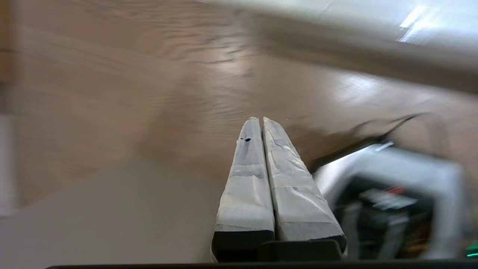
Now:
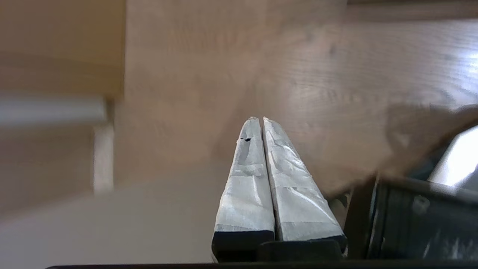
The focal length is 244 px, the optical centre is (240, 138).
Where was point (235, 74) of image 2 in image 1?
[160, 81]
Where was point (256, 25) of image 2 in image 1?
[181, 37]
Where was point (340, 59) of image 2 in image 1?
[254, 83]
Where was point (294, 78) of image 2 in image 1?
[216, 93]
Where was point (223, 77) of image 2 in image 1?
[147, 82]
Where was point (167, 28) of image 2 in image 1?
[78, 16]
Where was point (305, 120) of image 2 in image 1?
[225, 131]
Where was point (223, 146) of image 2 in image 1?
[147, 147]
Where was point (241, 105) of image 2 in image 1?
[166, 111]
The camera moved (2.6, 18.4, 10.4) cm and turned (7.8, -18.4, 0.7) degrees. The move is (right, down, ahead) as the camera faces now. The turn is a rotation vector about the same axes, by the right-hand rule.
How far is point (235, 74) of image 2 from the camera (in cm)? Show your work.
In image 1: (160, 81)
Lens distortion: small
With the camera's turn undone = (160, 81) rotated by (-7.8, 18.4, -0.7) degrees = (242, 118)
Parallax in y = 118 − 74 = 44 px
Pixels from centre = 118 − 138 = -20 px
Depth = (focal length × move down − pixels from centre × move ahead) / parallax = (244 × 18.4 − (-20) × 10.4) / 44 = (4489.6 − (-208)) / 44 = 4697.6 / 44 = 106.8 cm
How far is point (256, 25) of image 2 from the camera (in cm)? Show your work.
In image 1: (181, 37)
Lens distortion: small
With the camera's turn undone = (181, 37) rotated by (-7.8, 18.4, -0.7) degrees = (261, 76)
Parallax in y = 76 − 25 = 51 px
Pixels from centre = 76 − 138 = -62 px
Depth = (focal length × move down − pixels from centre × move ahead) / parallax = (244 × 18.4 − (-62) × 10.4) / 51 = (4489.6 − (-644.8)) / 51 = 5134.4 / 51 = 100.7 cm
